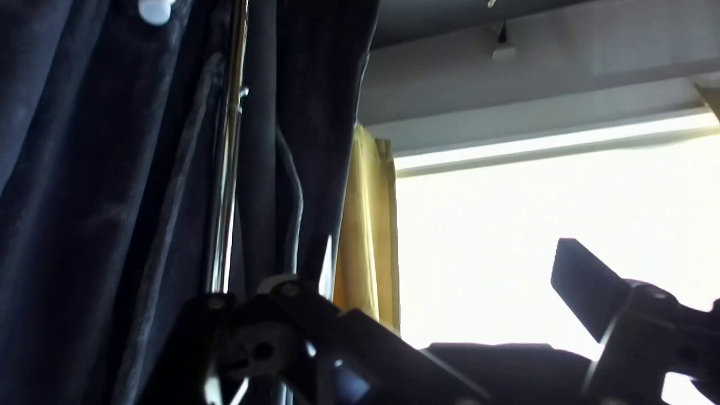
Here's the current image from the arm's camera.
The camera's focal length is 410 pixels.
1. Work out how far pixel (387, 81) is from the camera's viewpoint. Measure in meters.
Approximately 1.47 meters.
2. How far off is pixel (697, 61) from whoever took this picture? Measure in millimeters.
Estimated at 1236 millimeters.
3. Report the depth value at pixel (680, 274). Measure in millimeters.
Somewhere near 1033 millimeters.
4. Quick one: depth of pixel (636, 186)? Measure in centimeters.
Depth: 112 centimeters.
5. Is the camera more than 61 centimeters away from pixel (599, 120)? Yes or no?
Yes.
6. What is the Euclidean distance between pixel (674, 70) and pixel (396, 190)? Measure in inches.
Approximately 36 inches.
